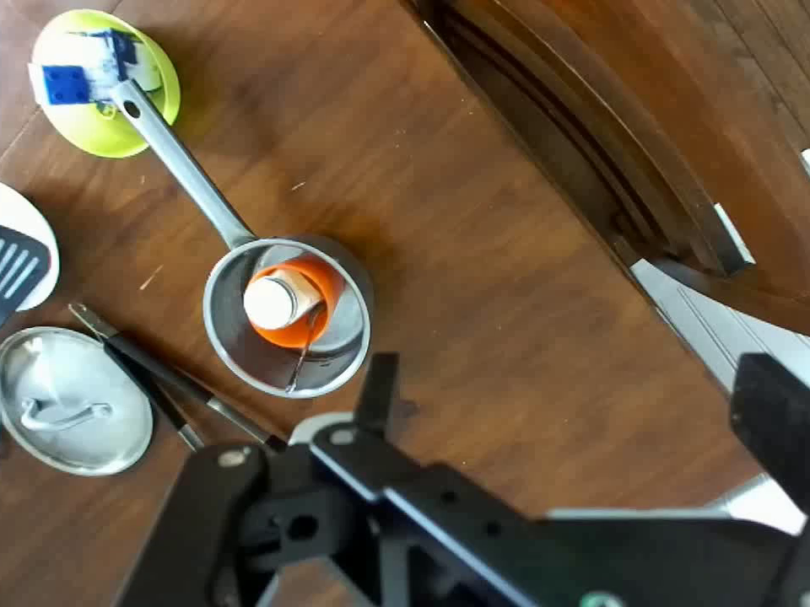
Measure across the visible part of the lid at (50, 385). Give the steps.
Real span: about 19.4 cm
Endpoints: (8, 338), (125, 468)
Span in pixels = sqrt((125 - 8)^2 + (468 - 338)^2) = 175 px
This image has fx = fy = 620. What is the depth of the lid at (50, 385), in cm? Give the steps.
Distance = focal length * real span / span in pixels = 620 * 19.4 / 175 = 68.7 cm
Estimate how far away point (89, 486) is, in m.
0.765
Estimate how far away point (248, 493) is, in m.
0.101
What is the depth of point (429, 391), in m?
0.660
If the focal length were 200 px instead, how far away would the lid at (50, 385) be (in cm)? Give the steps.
Distance = focal length * real span / span in pixels = 200 * 19.4 / 175 = 22.2 cm
